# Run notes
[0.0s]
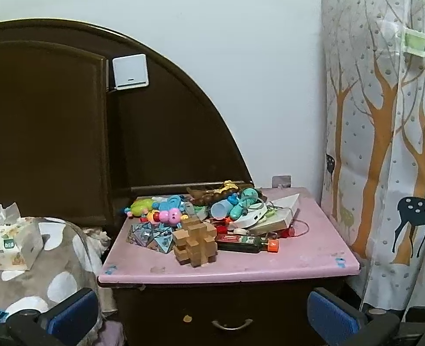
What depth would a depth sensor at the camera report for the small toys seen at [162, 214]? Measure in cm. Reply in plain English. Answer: 66.9 cm, roughly.
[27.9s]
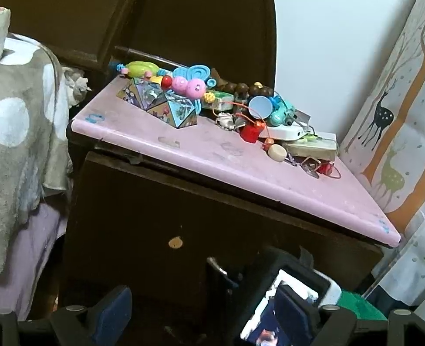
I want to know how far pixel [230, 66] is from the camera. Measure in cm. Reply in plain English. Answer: Roughly 66.8 cm.
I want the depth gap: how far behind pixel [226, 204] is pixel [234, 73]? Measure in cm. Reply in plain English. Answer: 29.1 cm farther.
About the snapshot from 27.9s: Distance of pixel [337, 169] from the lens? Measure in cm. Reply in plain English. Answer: I'd estimate 55.9 cm.
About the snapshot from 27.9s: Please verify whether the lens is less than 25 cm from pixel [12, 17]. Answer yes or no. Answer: no
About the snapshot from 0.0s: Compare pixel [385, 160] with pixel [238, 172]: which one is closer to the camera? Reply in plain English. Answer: Pixel [385, 160] is in front.
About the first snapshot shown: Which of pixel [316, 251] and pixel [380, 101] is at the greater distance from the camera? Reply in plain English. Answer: Pixel [316, 251] sits farther back.
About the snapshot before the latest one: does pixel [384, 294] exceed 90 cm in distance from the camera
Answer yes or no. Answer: no
